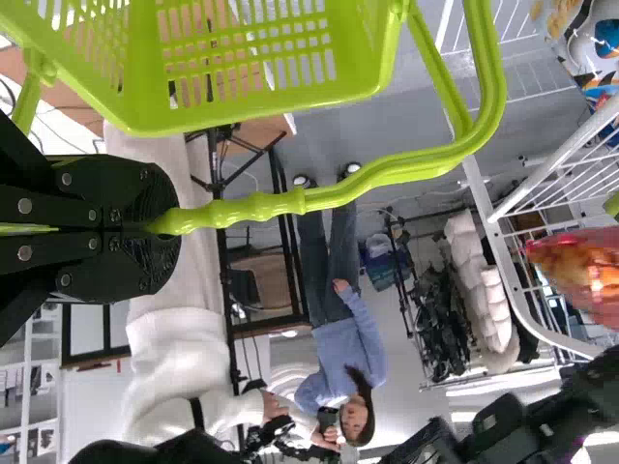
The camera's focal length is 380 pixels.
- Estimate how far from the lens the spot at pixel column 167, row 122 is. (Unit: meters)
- The camera is 0.33 meters from the spot at pixel column 167, row 122.
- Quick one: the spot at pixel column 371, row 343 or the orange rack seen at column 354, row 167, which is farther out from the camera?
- I can't find the orange rack in this picture.
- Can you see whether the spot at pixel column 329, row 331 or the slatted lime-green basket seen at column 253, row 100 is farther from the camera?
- The spot at pixel column 329, row 331 is the farther one.
